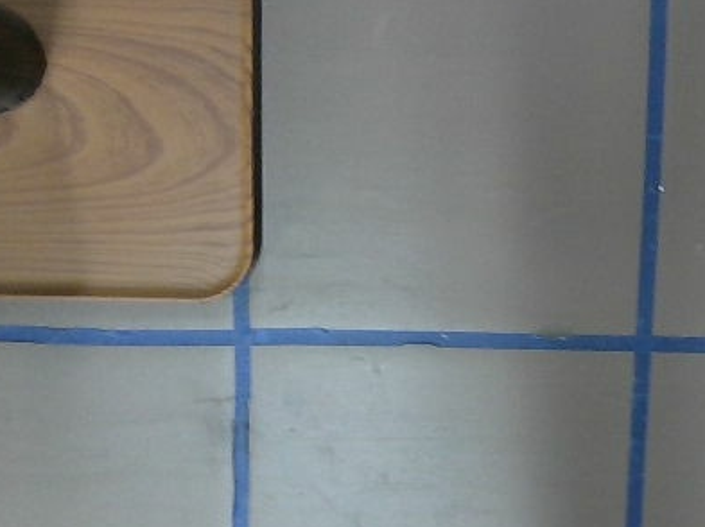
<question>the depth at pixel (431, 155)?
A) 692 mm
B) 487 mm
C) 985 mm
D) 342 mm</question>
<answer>B)</answer>
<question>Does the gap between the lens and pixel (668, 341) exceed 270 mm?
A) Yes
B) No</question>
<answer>A)</answer>
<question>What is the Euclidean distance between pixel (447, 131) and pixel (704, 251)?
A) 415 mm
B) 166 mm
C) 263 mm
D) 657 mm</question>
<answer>B)</answer>
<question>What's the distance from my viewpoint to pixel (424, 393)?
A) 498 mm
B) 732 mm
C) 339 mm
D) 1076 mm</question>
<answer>A)</answer>
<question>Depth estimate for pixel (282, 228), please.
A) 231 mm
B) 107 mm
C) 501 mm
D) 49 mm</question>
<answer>C)</answer>
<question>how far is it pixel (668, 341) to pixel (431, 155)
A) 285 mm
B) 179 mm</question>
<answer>B)</answer>
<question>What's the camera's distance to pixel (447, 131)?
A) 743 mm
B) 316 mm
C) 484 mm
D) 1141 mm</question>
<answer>C)</answer>
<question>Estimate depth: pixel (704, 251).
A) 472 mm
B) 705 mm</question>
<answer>A)</answer>
